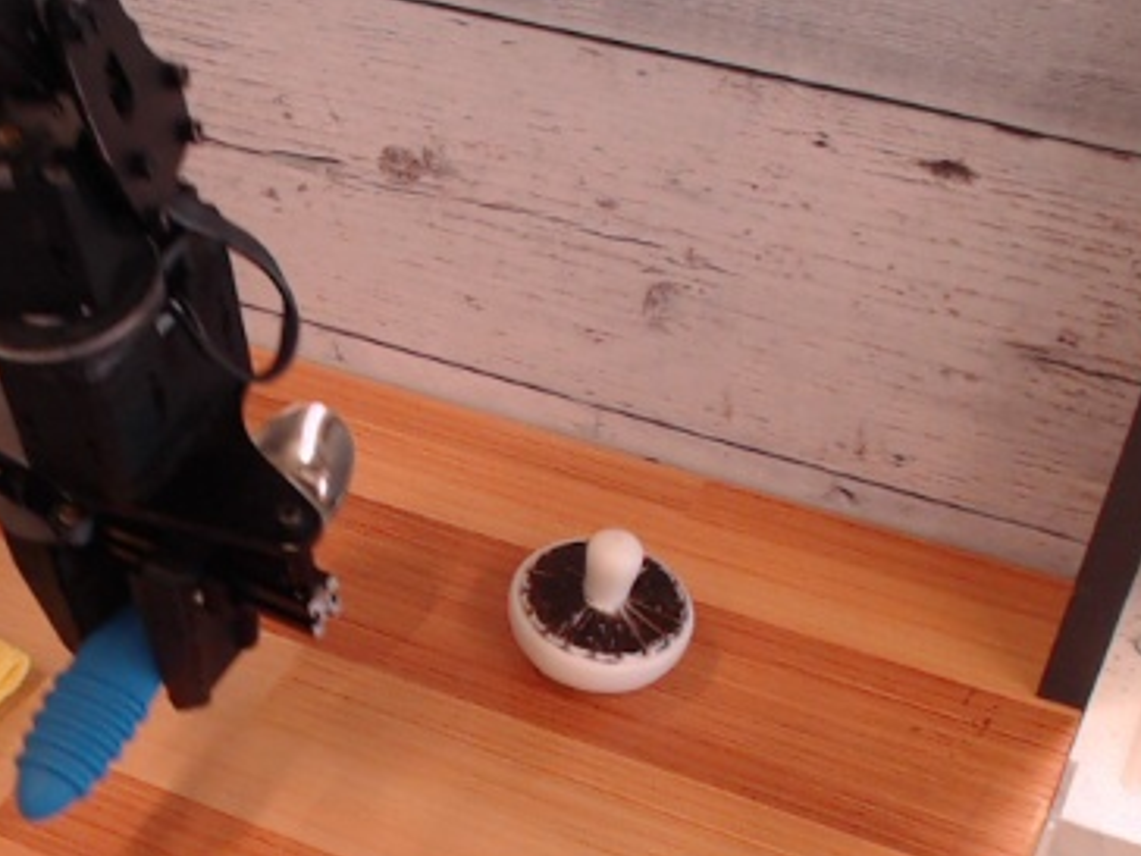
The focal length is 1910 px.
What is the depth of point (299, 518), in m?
0.377
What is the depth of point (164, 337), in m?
0.373
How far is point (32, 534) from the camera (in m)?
0.412
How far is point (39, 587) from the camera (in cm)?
43.1
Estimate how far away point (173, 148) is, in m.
0.352
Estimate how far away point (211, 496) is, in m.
0.383
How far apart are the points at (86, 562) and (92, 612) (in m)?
0.014
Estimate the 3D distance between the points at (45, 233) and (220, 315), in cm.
5.8
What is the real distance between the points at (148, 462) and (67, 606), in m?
0.058
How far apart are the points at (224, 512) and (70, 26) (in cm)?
10.7
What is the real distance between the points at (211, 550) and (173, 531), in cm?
0.9
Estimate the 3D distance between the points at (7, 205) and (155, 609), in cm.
10.1
